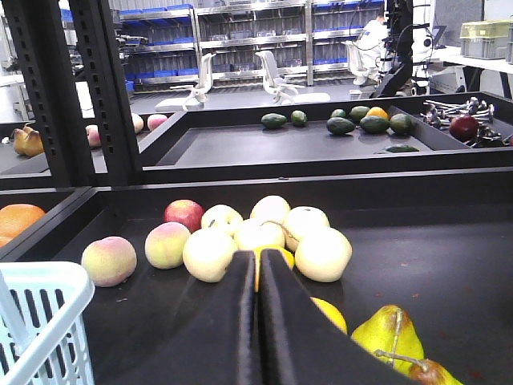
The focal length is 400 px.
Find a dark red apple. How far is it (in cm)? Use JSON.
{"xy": [463, 127], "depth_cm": 113.5}
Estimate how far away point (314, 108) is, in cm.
154.4
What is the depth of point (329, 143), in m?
1.25
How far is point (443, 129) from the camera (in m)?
1.26
